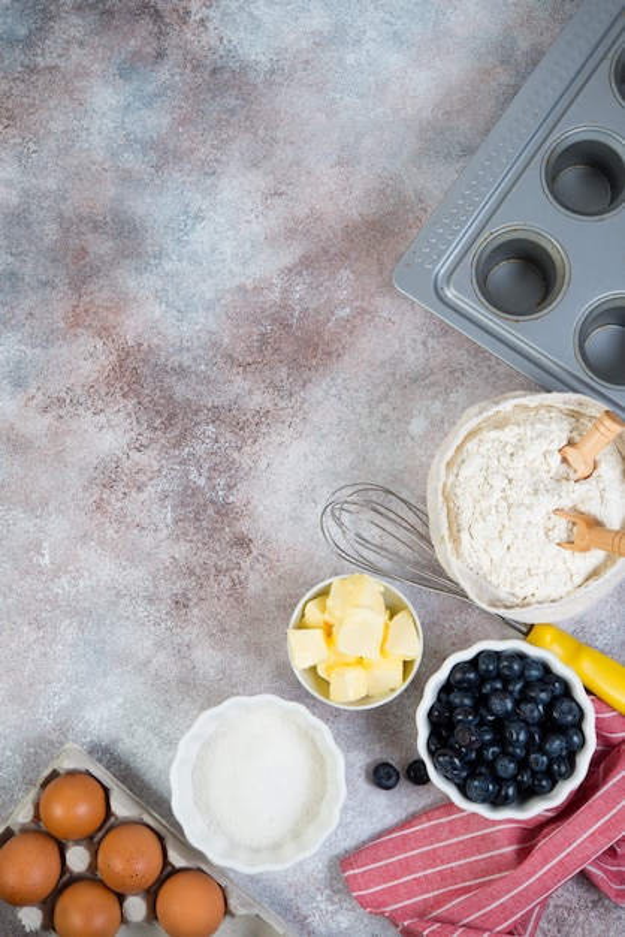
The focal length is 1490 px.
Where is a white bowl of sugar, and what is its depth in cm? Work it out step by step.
Position in the image: (257, 783)
Edge pixels: (238, 870), (277, 696)
Span in pixels = sqrt((277 - 238)**2 + (870 - 696)**2) = 178 px
Physical span ~ 11.4 cm
Depth = focal length * physical span / span in pixels = 1490 * 11.4 / 178 = 95.4 cm
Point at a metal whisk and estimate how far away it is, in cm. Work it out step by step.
Position in the image: (385, 536)
Edge pixels: (329, 497), (470, 599)
Span in pixels = sqrt((470 - 329)**2 + (599 - 497)**2) = 174 px
Physical span ~ 11.9 cm
Depth = focal length * physical span / span in pixels = 1490 * 11.9 / 174 = 101.9 cm
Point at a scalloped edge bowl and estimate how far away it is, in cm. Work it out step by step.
Position in the image: (219, 831)
Edge pixels: (239, 871), (272, 695)
Span in pixels = sqrt((272 - 239)**2 + (871 - 695)**2) = 179 px
Physical span ~ 11.5 cm
Depth = focal length * physical span / span in pixels = 1490 * 11.5 / 179 = 95.7 cm
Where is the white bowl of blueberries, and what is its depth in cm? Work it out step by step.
Position in the image: (506, 729)
Edge pixels: (443, 665), (568, 794)
Span in pixels = sqrt((568 - 443)**2 + (794 - 665)**2) = 180 px
Physical span ~ 11.1 cm
Depth = focal length * physical span / span in pixels = 1490 * 11.1 / 180 = 91.9 cm
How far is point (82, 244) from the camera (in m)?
1.066
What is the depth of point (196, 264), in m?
1.062
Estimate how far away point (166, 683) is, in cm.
101.5
